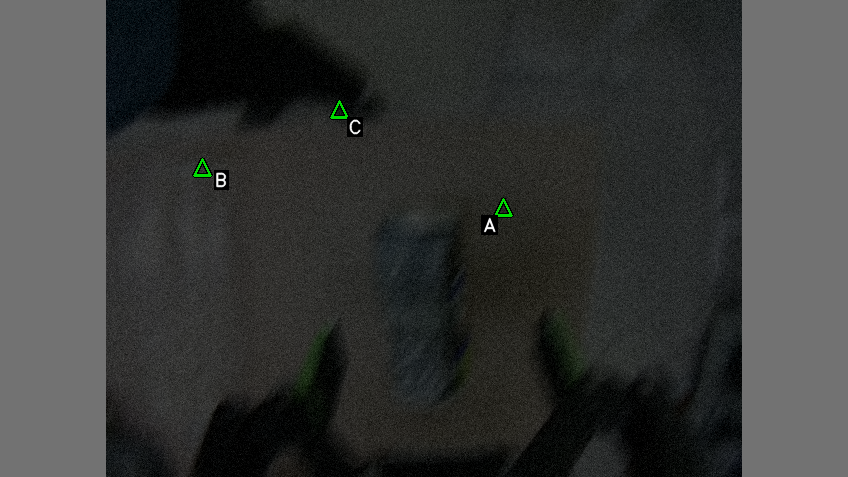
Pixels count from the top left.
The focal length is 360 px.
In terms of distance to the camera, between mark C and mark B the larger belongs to mark C.
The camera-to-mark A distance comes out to 23.5 centimetres.
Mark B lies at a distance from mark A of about 22.9 centimetres.
